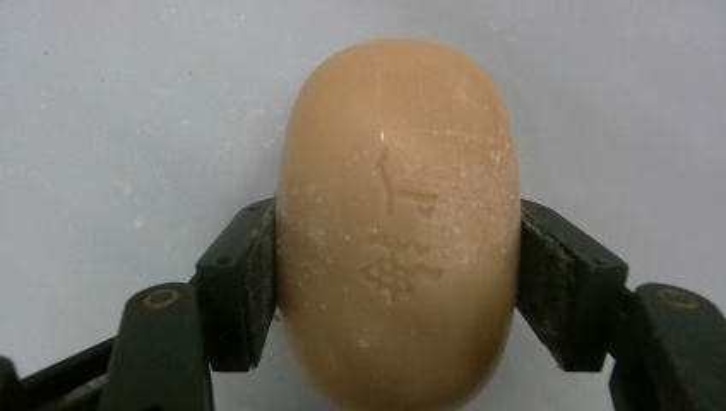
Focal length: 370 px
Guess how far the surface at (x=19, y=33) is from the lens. About 10.9cm
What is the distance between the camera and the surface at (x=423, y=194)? About 7.2cm
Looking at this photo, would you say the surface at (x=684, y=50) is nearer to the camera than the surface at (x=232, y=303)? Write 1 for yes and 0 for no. 0
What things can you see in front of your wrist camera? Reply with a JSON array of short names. ["tan oval soap bar", "black gripper fingers", "pale grey surface"]
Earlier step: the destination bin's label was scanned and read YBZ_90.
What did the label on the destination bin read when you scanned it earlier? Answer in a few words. YBZ_90
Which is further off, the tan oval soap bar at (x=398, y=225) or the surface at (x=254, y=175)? The surface at (x=254, y=175)
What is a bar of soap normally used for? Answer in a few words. washing hands or body
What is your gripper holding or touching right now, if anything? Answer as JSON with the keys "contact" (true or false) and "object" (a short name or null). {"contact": true, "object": "tan oval bar with engraved characters"}
